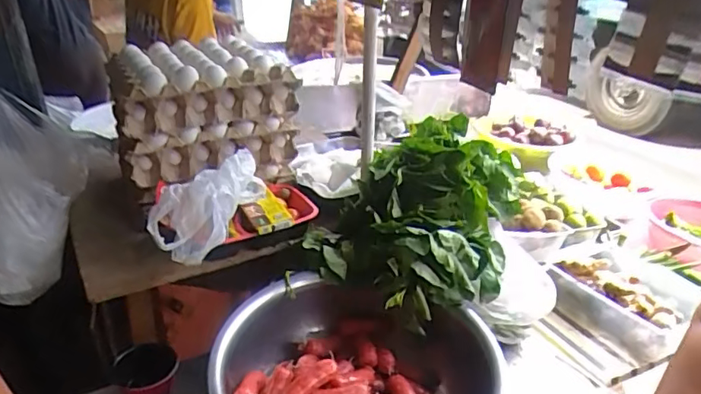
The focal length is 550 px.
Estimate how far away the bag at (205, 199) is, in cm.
86.8
